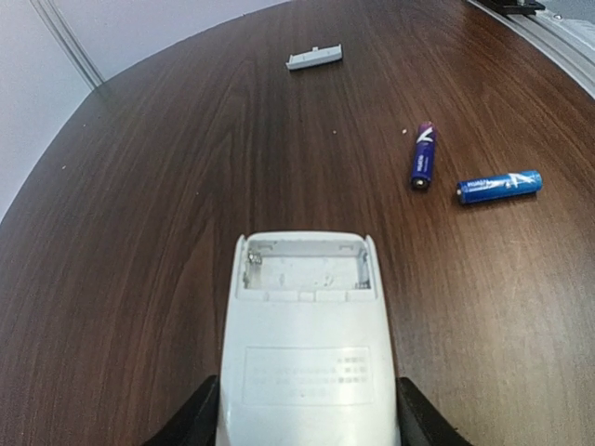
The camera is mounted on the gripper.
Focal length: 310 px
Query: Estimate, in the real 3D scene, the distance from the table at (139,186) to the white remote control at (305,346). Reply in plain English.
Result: It's about 19.4 centimetres.
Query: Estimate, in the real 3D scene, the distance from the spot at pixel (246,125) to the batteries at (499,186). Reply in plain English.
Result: It's about 17.2 centimetres.
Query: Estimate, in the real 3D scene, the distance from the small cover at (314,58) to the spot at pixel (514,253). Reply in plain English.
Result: It's about 23.4 centimetres.
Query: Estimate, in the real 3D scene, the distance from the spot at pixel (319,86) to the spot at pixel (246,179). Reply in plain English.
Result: It's about 10.1 centimetres.
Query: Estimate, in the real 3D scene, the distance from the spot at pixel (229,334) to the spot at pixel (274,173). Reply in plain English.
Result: It's about 10.8 centimetres.
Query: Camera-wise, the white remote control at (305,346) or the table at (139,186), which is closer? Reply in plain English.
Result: I'd say the white remote control.
